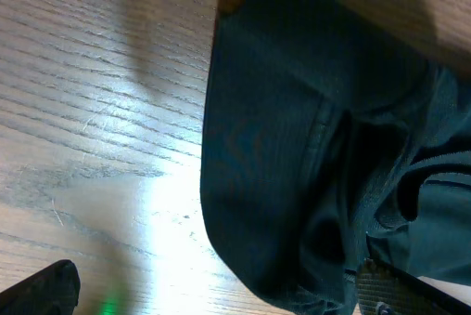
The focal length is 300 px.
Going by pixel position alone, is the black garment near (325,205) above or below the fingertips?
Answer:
In the picture, the black garment near (325,205) is above the fingertips.
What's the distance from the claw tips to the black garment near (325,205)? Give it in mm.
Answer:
90 mm in a straight line.
